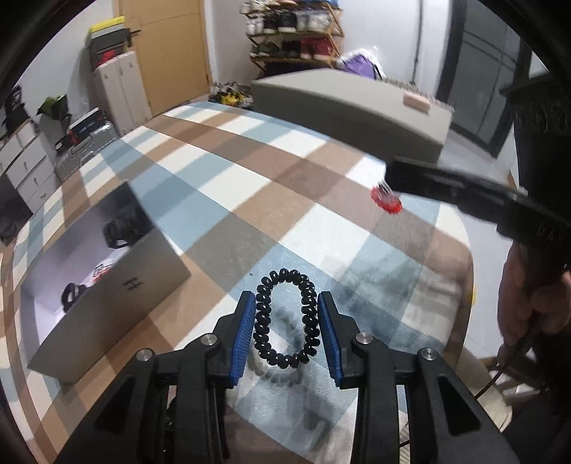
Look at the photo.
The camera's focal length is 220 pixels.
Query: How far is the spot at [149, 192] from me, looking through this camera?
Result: ~24.3 cm
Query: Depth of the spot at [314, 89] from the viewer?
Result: ~34.9 cm
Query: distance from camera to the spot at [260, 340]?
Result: ~11.5 cm
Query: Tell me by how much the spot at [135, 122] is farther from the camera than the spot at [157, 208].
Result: ~87.3 cm
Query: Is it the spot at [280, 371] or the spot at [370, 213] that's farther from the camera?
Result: the spot at [370, 213]
